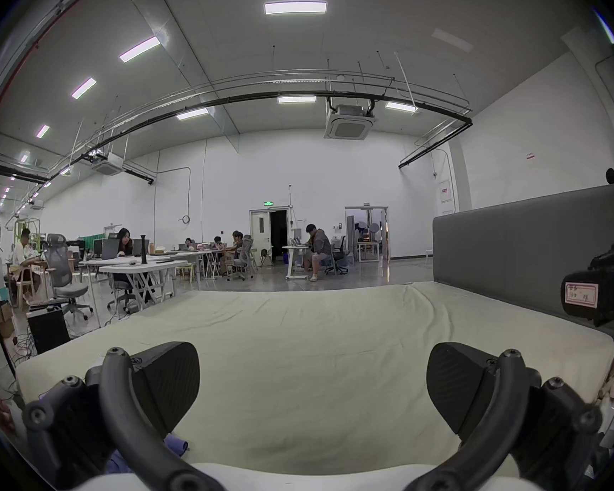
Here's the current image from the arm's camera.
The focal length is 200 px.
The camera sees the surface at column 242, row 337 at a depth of 69.2 centimetres.
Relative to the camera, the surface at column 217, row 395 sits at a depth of 36.6 centimetres.
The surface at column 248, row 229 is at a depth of 708.3 centimetres.
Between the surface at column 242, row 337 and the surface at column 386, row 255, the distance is 738.4 centimetres.
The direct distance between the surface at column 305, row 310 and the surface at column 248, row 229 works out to 649.3 centimetres.
